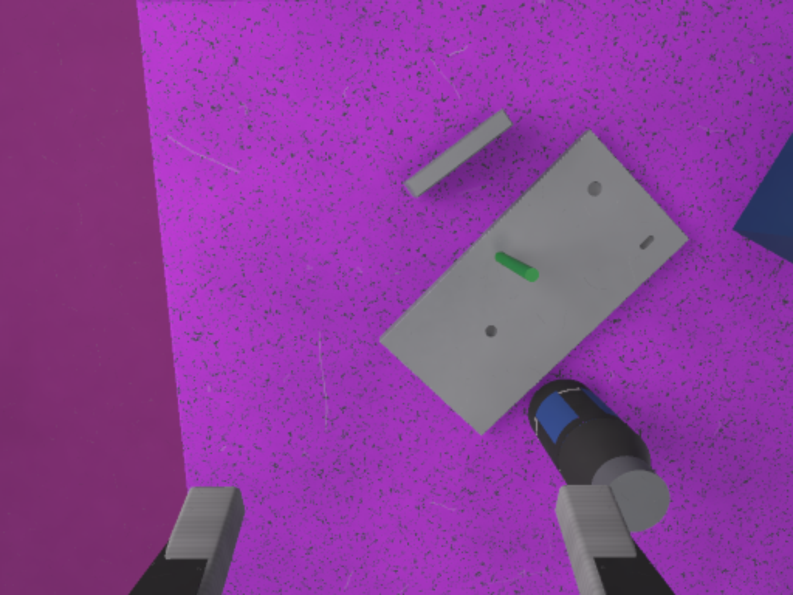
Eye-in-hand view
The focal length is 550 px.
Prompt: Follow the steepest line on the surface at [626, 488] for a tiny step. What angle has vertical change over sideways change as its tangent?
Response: 0°

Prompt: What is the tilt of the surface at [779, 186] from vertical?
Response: 0°

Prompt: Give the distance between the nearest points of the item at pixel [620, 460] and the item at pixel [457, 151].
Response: 5 in

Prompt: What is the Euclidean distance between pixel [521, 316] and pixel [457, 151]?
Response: 4 in

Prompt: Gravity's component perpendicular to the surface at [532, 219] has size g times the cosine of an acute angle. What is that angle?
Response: 0°

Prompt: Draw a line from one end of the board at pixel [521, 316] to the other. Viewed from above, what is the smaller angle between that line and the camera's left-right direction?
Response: 46°

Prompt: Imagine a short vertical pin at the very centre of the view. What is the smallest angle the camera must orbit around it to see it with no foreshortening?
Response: 79°

